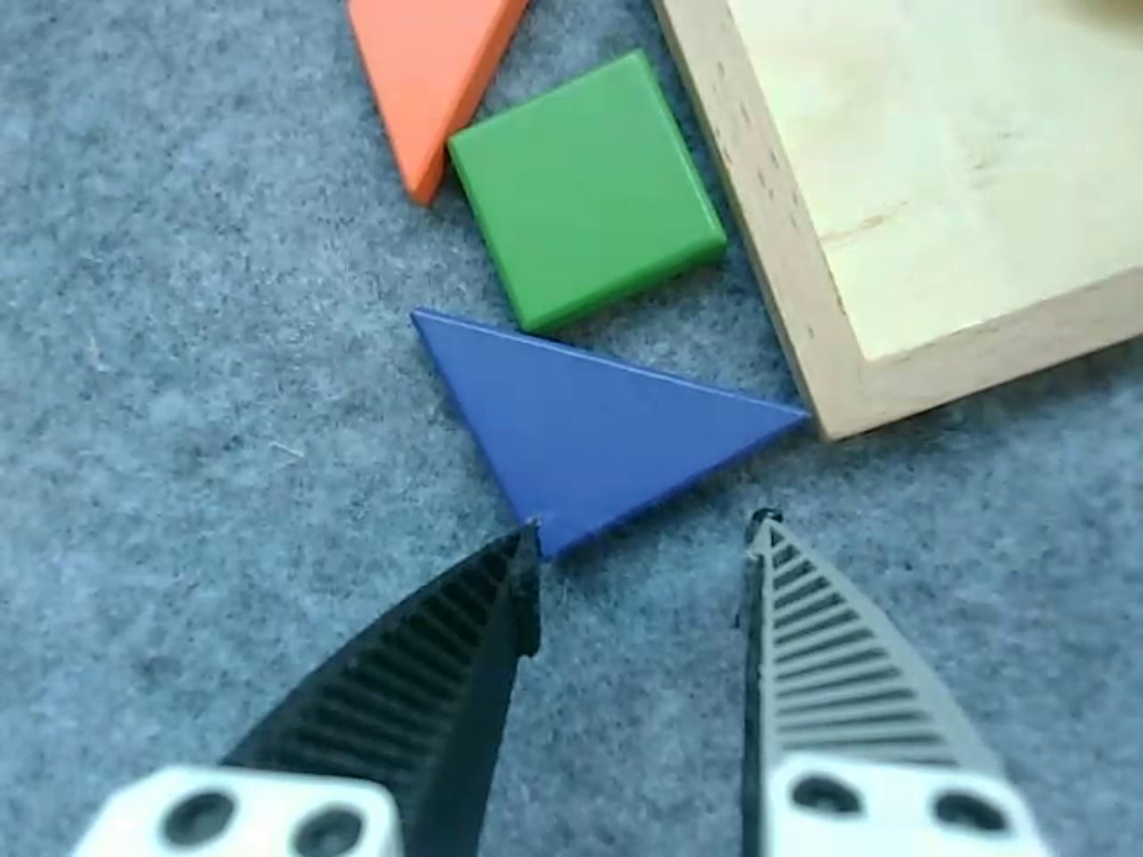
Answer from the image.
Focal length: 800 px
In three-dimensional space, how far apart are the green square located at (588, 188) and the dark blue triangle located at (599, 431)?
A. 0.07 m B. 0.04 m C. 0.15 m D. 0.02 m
B
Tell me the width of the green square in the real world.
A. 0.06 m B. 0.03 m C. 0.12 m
B
